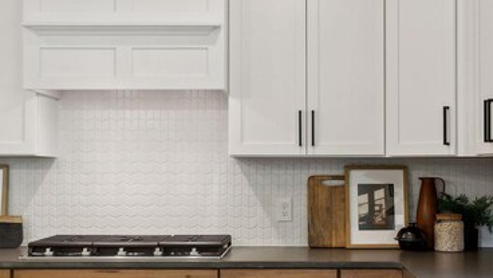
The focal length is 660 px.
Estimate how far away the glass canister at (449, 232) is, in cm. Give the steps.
Edge pixels: (449, 212), (449, 252)
Actual size ≈ 19.3 cm
Size in the image = 252 - 212 = 40 px
Distance from the camera = focal length * actual size / size in the image = 660 * 19.3 / 40 = 318.4 cm
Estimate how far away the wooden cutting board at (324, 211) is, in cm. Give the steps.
Edge pixels: (326, 174), (327, 248)
Actual size ≈ 38.0 cm
Size in the image = sqrt((327 - 326)^2 + (248 - 174)^2) = 74 px
Distance from the camera = focal length * actual size / size in the image = 660 * 38.0 / 74 = 338.9 cm
